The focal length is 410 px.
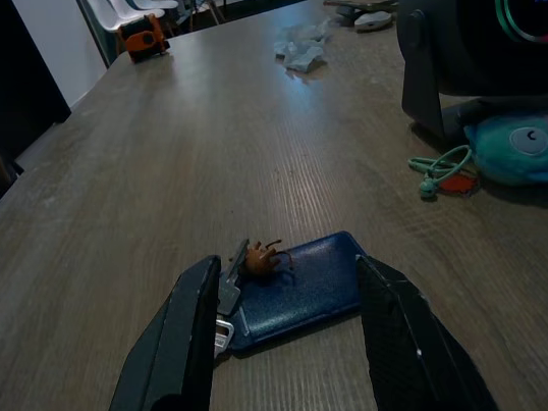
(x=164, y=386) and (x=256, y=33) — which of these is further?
(x=256, y=33)

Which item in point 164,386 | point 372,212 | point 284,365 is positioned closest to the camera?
point 164,386

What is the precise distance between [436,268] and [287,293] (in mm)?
93

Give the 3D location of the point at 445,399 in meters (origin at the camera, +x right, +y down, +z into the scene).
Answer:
(0.029, 0.032, 0.067)

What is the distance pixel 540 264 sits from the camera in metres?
0.24

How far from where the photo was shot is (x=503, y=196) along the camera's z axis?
290mm

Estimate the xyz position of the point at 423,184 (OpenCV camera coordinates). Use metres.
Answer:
(0.112, -0.016, 0.311)

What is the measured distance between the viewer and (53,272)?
33.0cm

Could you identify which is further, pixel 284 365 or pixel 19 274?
pixel 19 274

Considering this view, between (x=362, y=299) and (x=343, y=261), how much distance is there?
15.5cm

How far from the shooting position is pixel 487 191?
29.8cm

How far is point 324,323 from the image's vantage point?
234mm

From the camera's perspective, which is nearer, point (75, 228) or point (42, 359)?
point (42, 359)

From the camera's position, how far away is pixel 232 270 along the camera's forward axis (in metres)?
0.27

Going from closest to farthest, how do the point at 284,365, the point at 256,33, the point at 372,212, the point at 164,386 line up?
the point at 164,386 < the point at 284,365 < the point at 372,212 < the point at 256,33

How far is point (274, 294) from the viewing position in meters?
0.25

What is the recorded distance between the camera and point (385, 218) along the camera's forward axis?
0.985 ft

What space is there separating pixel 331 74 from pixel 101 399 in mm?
488

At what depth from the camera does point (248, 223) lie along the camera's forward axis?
33.3 cm

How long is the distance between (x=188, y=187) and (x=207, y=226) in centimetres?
7.8

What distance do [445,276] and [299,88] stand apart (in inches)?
14.77

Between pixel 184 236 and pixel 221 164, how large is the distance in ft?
0.38

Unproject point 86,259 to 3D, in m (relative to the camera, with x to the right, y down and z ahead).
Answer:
(-0.158, 0.046, 0.335)
